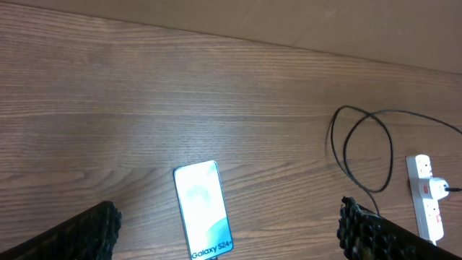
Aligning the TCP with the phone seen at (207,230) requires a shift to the left.
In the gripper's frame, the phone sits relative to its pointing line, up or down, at 25.1 cm down.
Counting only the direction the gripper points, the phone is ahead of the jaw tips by 20.9 cm.
